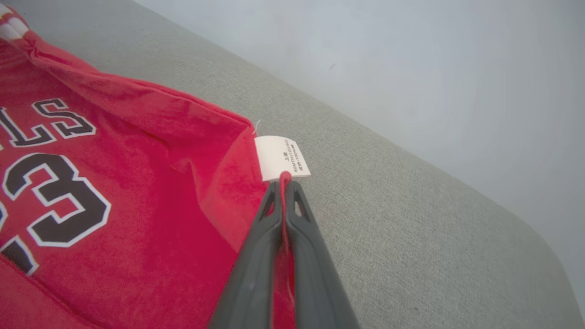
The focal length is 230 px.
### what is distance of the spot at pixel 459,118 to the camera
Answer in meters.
0.375 meters

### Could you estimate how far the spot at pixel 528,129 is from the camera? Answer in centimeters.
36.1 centimeters

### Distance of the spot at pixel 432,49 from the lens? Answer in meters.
0.367 meters

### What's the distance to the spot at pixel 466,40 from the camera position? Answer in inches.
13.2 inches

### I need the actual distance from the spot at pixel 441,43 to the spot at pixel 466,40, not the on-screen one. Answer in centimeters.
3.4 centimeters

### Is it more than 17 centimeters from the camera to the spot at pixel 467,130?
yes

